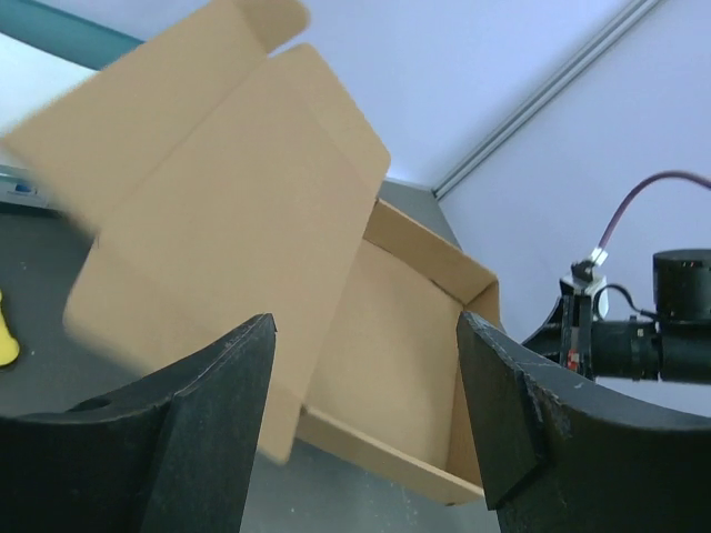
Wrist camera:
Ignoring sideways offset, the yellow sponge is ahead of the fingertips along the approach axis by 85 millimeters.
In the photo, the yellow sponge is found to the left of the gripper.
